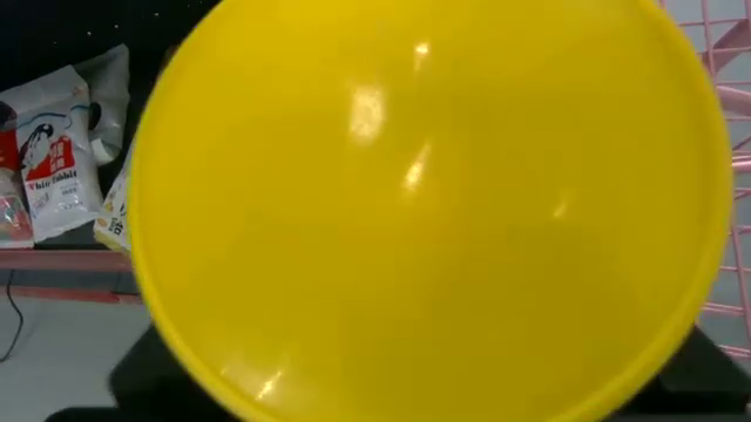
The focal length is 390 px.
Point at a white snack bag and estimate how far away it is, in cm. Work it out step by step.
Pixel: (48, 101)
Endpoints: (40, 77), (76, 226)
Span in the image = √((76 − 40)² + (226 − 77)²) = 153 px
Actual span ≈ 20.8 cm
Depth = focal length × actual span ÷ span in the image = 390 × 20.8 ÷ 153 = 53.0 cm
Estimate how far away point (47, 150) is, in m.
0.508
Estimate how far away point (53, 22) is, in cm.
52.1
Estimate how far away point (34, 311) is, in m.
1.204
